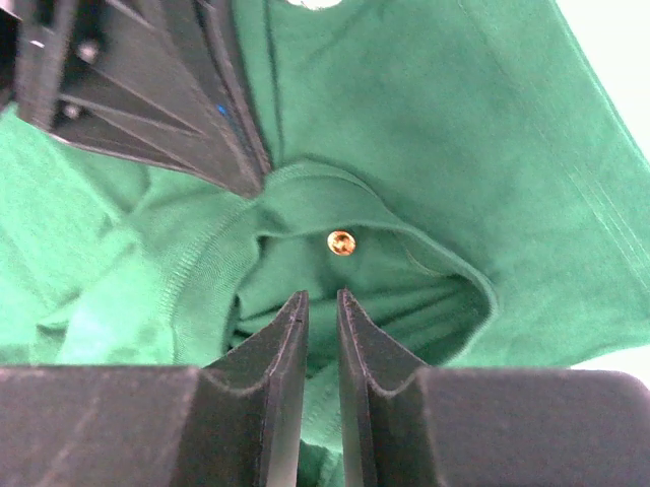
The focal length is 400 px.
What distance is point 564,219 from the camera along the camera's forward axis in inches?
6.41

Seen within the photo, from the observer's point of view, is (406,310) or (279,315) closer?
(279,315)

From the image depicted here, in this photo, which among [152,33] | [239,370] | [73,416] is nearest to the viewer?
[73,416]

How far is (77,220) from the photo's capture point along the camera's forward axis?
21.6 cm

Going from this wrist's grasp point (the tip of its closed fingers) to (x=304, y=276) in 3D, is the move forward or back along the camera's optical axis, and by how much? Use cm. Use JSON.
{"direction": "forward", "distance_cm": 2.8}

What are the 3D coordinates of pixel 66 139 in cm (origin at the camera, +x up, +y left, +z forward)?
(3.8, 9.0, 13.7)

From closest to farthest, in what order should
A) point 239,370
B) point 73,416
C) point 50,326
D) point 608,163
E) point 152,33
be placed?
point 73,416
point 239,370
point 152,33
point 608,163
point 50,326

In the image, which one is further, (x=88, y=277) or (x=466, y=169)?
(x=88, y=277)

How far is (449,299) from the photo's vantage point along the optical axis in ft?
0.58

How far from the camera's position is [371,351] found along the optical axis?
89 mm

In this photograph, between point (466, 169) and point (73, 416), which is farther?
point (466, 169)

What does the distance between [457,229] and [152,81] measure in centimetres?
13.1

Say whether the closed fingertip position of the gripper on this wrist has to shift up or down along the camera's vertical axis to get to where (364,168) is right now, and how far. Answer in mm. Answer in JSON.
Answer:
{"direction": "up", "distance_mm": 53}

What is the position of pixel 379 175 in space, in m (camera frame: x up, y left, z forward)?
(0.032, -0.023, 0.173)

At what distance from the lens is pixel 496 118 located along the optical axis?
0.15 m

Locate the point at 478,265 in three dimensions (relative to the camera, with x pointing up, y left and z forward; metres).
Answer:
(-0.008, -0.069, 0.179)

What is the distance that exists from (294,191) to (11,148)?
0.16 metres

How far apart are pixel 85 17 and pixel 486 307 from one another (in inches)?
6.82

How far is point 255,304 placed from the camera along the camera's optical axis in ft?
0.57

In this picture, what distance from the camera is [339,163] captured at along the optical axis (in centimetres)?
17.5

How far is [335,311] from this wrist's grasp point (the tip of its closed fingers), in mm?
30

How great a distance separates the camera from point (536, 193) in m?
0.16

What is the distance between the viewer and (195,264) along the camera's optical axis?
16.3 cm

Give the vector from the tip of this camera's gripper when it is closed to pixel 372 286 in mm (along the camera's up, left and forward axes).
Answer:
(2, -23, 32)

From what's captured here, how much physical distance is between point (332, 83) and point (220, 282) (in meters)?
0.09

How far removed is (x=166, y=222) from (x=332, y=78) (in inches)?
3.69

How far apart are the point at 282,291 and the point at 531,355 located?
0.403ft
